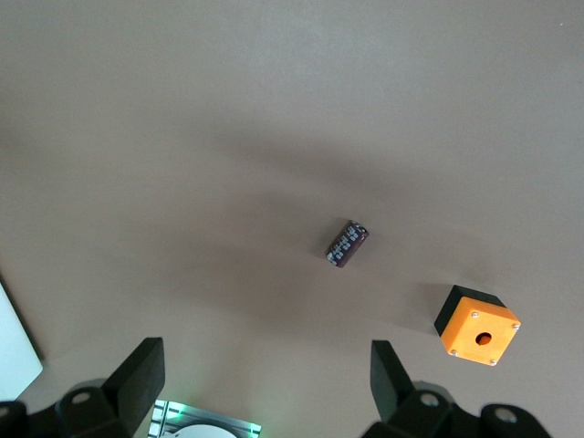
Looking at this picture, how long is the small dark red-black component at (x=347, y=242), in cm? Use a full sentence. The longest visible dimension of the small dark red-black component at (x=347, y=242) is 6.4 cm.
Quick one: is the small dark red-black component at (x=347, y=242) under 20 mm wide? no
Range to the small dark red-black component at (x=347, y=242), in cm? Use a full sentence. The camera sees the small dark red-black component at (x=347, y=242) at a depth of 47.2 cm.
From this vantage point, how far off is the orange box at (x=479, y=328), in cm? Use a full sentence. The orange box at (x=479, y=328) is at a depth of 46.8 cm.
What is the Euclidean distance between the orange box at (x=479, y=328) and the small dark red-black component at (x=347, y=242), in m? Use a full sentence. Measured point to point, the orange box at (x=479, y=328) and the small dark red-black component at (x=347, y=242) are 0.211 m apart.
